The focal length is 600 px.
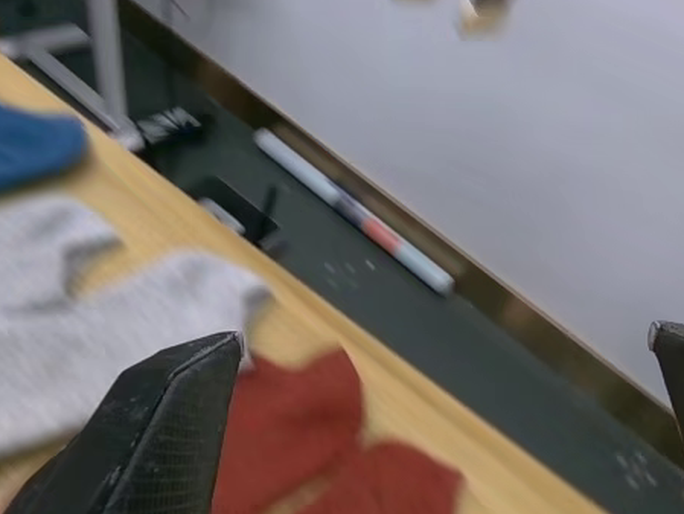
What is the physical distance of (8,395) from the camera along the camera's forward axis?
0.27 metres

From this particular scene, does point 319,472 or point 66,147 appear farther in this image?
point 66,147

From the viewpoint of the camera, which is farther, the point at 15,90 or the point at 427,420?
the point at 15,90

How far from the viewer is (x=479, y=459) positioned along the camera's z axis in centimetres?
30.0

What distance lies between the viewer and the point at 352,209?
1.29 meters

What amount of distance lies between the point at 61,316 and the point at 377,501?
0.18 meters

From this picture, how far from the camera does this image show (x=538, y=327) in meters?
1.15

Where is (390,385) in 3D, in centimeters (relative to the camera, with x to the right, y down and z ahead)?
(2.7, 6.9, 31.9)

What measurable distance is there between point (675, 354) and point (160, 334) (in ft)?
0.86

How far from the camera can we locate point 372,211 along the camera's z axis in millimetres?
1307

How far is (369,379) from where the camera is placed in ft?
1.05

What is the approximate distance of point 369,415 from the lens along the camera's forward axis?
305 millimetres

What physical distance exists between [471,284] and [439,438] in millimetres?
934

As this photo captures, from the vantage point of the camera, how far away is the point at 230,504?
26.1 centimetres

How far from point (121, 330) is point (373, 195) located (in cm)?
100.9

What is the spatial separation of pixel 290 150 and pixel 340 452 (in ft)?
3.82

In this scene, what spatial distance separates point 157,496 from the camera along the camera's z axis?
71mm

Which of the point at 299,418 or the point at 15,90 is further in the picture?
the point at 15,90

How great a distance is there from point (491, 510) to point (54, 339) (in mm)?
226

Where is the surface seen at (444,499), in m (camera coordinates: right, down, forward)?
(0.049, 0.117, 0.281)

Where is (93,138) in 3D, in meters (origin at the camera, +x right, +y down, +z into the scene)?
(-0.164, -0.079, 0.417)
